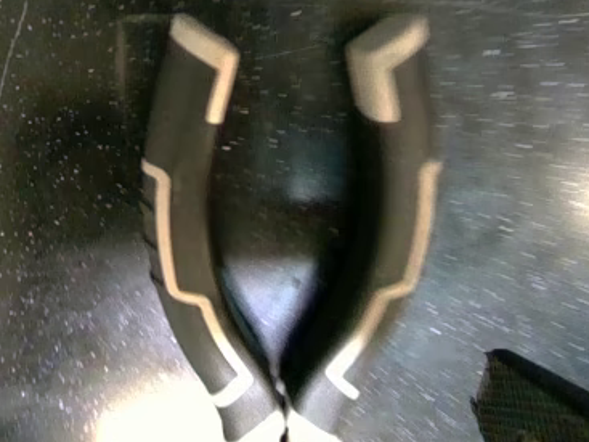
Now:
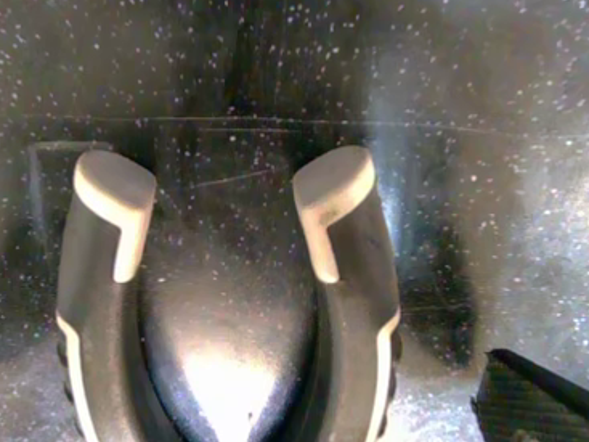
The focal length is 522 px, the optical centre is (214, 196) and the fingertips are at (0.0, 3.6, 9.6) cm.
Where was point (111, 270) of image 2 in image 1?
[204, 112]
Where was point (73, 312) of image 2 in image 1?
[165, 155]
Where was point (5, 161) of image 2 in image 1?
[94, 33]
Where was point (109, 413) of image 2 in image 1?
[190, 259]
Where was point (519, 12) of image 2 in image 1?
out of view
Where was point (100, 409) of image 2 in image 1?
[182, 253]
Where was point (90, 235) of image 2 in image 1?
[188, 80]
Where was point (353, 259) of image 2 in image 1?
[407, 102]
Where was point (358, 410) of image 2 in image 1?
[404, 246]
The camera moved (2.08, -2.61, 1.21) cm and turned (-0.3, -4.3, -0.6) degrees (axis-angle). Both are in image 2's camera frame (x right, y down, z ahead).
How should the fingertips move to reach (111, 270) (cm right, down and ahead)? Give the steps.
Match in image 1: (204, 112)
Lens distortion: small
Corrected for the turn = (204, 112) rotated by (0.3, 4.3, 0.6) degrees = (244, 109)
Disparity in y = 109 − 270 = -161 px
Pixels from centre = 109 − 196 = -87 px
Depth = (focal length × move down − pixels from centre × move ahead) ÷ disparity = (522 × (-2.61) − (-87) × 1.21) ÷ (-161) = (-1362.42 − (-105.27)) ÷ (-161) = -1257.15 ÷ (-161) = 7.8 cm
Right of the camera = (x − centre x) × depth ÷ focal length = (111 − 214) × 7.8 ÷ 522 = -1.5 cm
Down from the camera = (y − centre y) × depth ÷ focal length = (270 − 196) × 7.8 ÷ 522 = 1.1 cm
From the fingertips = (right, down, depth) − fingertips = (-1.5, 1.1, 7.8) − (0.0, 3.6, 9.6) = (-1.5, -2.5, -1.8) cm
Between the fingers? no
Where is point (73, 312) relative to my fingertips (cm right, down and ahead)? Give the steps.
Match in image 1: (165, 155)
Lens distortion: small
Corrected for the turn = (165, 155) rotated by (0.3, 4.3, 0.6) degrees = (205, 152)
Disparity in y = 152 − 312 = -160 px
Pixels from centre = 152 − 196 = -44 px
Depth = (focal length × move down − pixels from centre × move ahead) ÷ disparity = (522 × (-2.61) − (-44) × 1.21) ÷ (-160) = (-1362.42 − (-53.24)) ÷ (-160) = -1309.18 ÷ (-160) = 8.2 cm
Right of the camera = (x − centre x) × depth ÷ focal length = (73 − 214) × 8.2 ÷ 522 = -2.2 cm
Down from the camera = (y − centre y) × depth ÷ focal length = (312 − 196) × 8.2 ÷ 522 = 1.8 cm
From the fingertips = (right, down, depth) − fingertips = (-2.2, 1.8, 8.2) − (0.0, 3.6, 9.6) = (-2.2, -1.8, -1.4) cm
Between the fingers? no
